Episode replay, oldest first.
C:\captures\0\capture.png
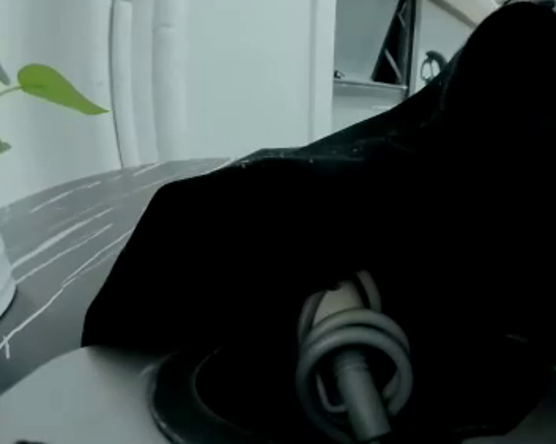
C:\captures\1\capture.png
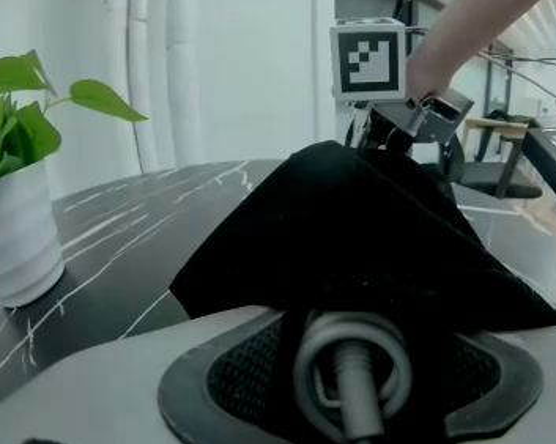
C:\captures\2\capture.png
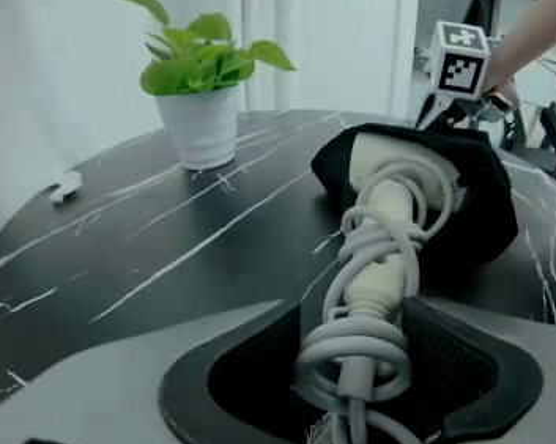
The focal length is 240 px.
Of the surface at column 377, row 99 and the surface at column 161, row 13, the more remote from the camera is the surface at column 377, row 99.
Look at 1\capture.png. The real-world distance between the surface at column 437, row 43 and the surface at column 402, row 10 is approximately 181 centimetres.
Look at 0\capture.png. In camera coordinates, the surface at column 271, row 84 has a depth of 83 centimetres.
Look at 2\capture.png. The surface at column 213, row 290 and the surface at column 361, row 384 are 11 centimetres apart.
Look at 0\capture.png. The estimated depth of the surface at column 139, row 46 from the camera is 50 centimetres.
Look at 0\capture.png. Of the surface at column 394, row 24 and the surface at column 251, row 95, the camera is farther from the surface at column 394, row 24.
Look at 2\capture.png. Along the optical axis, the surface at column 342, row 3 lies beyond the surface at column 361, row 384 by 64 centimetres.
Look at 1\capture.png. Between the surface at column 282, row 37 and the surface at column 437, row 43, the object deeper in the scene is the surface at column 282, row 37.
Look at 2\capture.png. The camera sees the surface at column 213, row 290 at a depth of 16 centimetres.
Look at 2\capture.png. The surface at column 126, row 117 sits 60 centimetres from the camera.
